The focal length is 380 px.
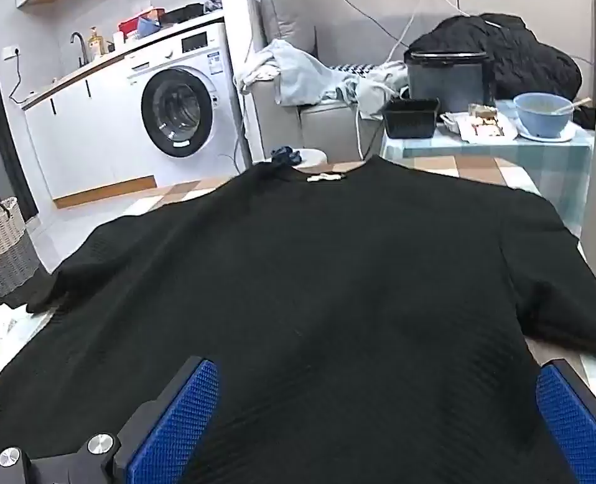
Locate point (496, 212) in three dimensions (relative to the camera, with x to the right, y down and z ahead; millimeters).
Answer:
(224, -36, 394)

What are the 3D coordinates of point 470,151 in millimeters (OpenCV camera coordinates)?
(467, -257, 956)

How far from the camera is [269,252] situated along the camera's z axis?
17.47 inches

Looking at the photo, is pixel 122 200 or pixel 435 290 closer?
pixel 435 290

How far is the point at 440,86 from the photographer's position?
114.5 cm

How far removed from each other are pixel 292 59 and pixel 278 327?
5.587ft

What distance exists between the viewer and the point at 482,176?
52.7 centimetres

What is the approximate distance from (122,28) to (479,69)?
2.565 meters

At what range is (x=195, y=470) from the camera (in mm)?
216

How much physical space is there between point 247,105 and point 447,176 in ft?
5.583

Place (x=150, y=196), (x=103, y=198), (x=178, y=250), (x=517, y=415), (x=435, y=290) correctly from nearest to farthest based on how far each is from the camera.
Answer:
(x=517, y=415), (x=435, y=290), (x=178, y=250), (x=150, y=196), (x=103, y=198)

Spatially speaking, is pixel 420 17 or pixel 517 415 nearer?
pixel 517 415

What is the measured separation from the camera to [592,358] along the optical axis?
0.721 ft

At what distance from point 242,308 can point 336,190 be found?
0.848 ft

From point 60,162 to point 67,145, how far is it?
192mm

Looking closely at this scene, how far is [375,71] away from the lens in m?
1.628

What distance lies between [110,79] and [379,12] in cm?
190.4

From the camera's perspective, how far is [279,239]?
467mm

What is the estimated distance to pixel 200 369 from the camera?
0.375ft

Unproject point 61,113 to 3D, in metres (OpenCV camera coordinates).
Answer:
(-1.995, -1.040, 2.580)

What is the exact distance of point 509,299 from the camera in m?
0.270

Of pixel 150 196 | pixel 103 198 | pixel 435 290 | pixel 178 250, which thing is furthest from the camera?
pixel 103 198

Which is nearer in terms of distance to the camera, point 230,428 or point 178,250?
point 230,428
